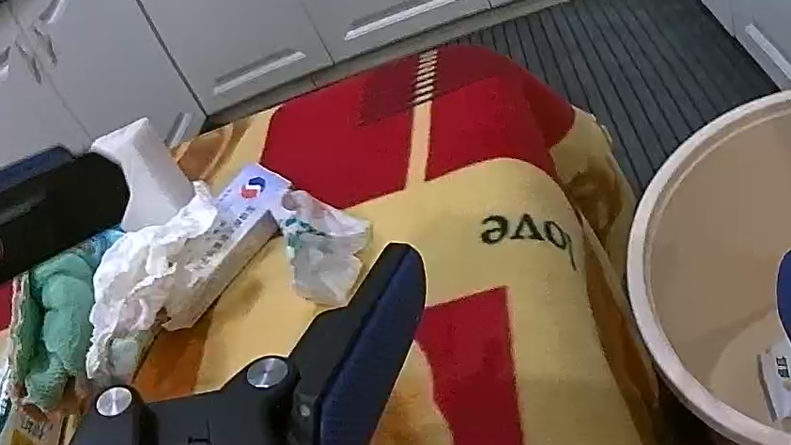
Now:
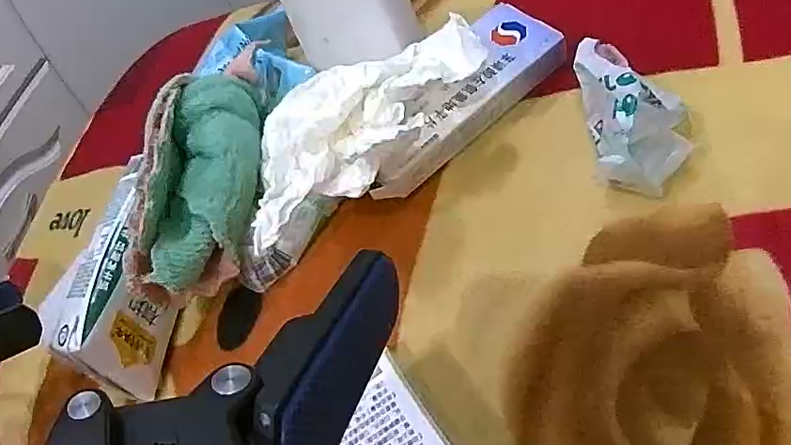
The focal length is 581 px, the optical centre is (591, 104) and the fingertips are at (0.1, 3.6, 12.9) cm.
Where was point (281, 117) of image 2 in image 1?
[100, 274]
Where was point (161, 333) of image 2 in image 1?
out of view
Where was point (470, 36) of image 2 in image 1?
[208, 198]
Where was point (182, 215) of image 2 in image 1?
[44, 354]
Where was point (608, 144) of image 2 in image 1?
[299, 271]
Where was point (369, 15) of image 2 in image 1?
[147, 189]
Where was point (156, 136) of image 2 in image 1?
[18, 297]
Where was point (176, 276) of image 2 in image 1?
[43, 397]
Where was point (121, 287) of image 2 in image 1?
[13, 412]
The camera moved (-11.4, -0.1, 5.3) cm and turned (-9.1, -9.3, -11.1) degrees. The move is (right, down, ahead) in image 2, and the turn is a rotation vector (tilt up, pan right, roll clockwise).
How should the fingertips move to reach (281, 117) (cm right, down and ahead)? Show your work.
Match in image 1: (100, 274)
Lens distortion: too large to triangulate
Depth ~ 23.4 cm
Right of the camera ~ -13.9 cm
Down from the camera ~ 0.6 cm
Offset = (right, down, depth) - fingertips = (-13.9, 0.6, 23.4) - (0.1, 3.6, 12.9) = (-14.0, -3.0, 10.5) cm
Between the fingers? no
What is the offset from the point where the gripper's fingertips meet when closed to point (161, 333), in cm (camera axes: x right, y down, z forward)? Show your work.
Match in image 1: out of view, so can't triangulate
Depth ~ 19.8 cm
Right of the camera ~ -20.0 cm
Down from the camera ~ 10.6 cm
Offset = (right, down, depth) - fingertips = (-20.0, 10.6, 19.8) - (0.1, 3.6, 12.9) = (-20.1, 7.0, 6.9) cm
Between the fingers? no
